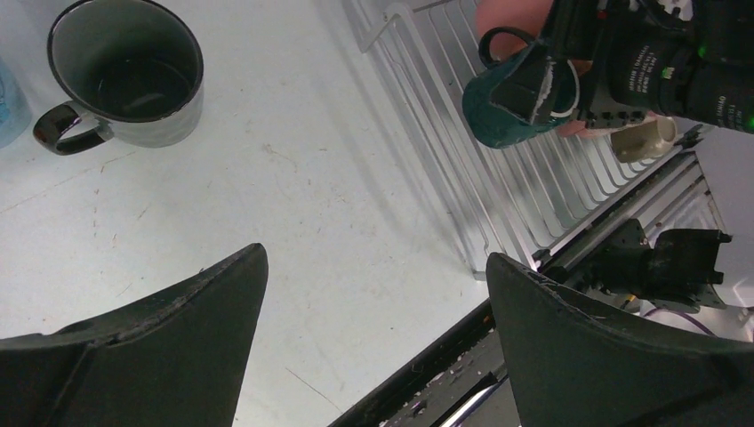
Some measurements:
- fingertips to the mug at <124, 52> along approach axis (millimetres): 218
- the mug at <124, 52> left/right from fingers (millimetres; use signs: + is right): -206
